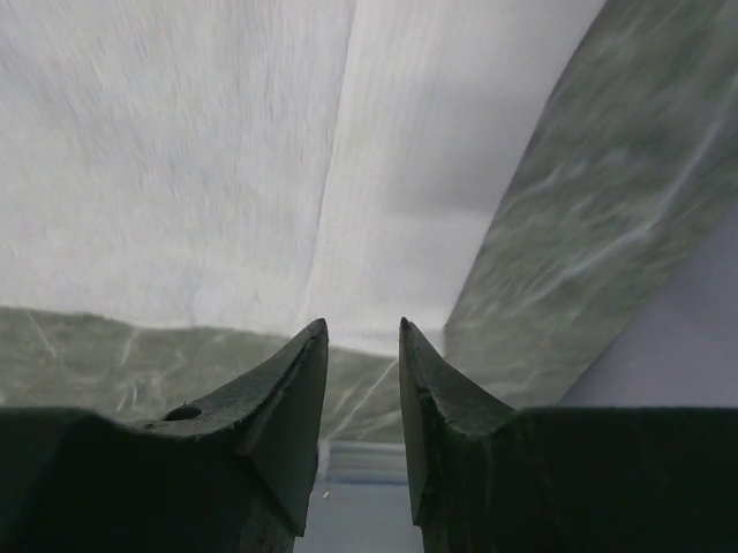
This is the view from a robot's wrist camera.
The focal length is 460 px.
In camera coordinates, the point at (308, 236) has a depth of 19.6 centimeters.
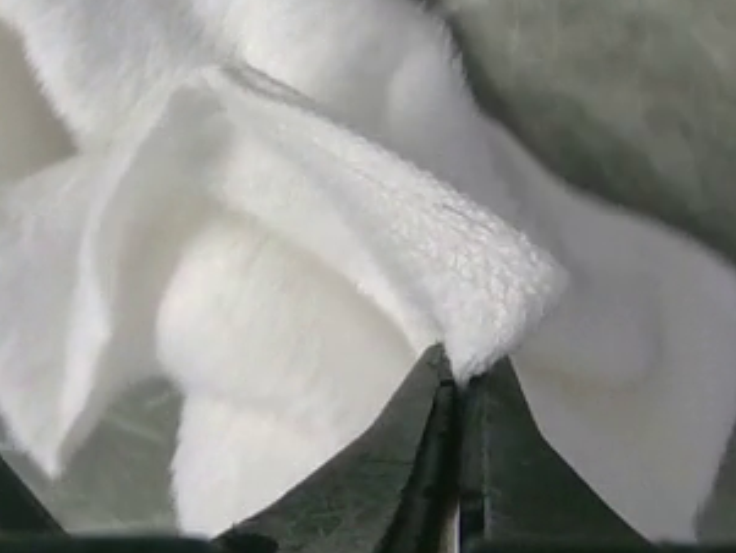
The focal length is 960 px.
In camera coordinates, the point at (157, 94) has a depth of 23.5 centimeters.
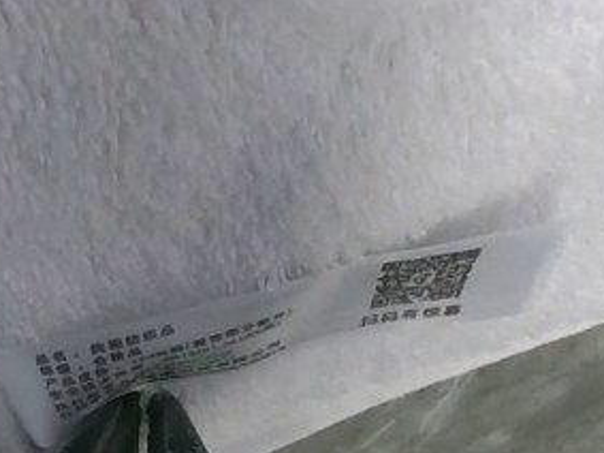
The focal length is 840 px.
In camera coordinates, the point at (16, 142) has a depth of 10.1 centimeters.
